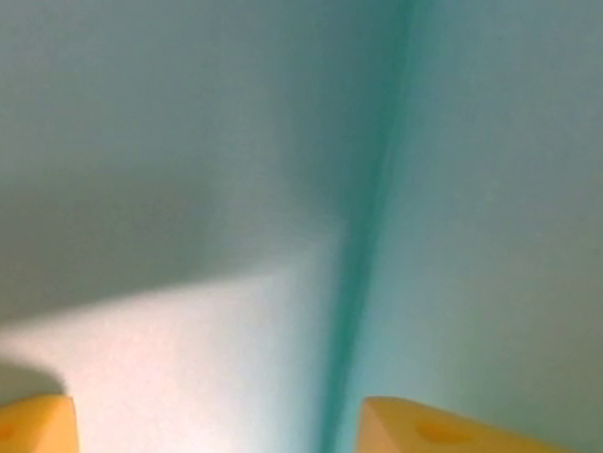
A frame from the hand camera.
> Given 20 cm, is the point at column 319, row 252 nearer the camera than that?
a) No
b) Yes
b) Yes
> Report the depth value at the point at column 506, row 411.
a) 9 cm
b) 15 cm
a) 9 cm
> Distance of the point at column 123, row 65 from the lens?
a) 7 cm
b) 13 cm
a) 7 cm
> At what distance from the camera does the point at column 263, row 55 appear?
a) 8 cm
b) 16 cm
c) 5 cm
a) 8 cm
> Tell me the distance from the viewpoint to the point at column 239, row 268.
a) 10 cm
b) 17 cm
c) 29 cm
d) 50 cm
a) 10 cm
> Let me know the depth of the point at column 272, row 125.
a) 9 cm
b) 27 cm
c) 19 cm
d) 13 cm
a) 9 cm
